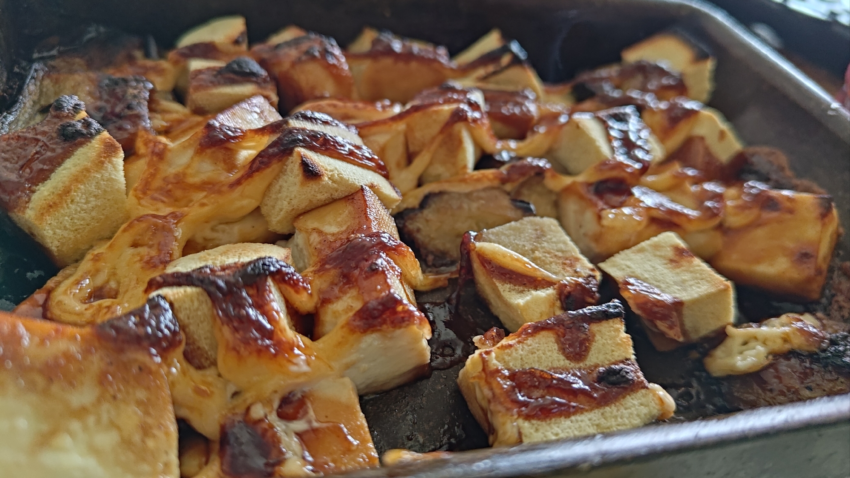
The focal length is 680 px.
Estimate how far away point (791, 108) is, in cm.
16.2
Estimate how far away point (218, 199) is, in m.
0.120
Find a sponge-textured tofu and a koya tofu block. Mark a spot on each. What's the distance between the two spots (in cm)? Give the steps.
Sponge-textured tofu: at (561, 380), depth ≈ 10.9 cm
Koya tofu block: at (672, 288), depth ≈ 12.8 cm
Gap in the image plane ≈ 2.8 cm
Depth gap = 12.8 - 10.9 = 1.9 cm
Total distance = sqrt(gap in the image plane^2 + depth gap^2) = sqrt(2.8^2 + 1.9^2) = 3.4 cm
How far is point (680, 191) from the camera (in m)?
0.151
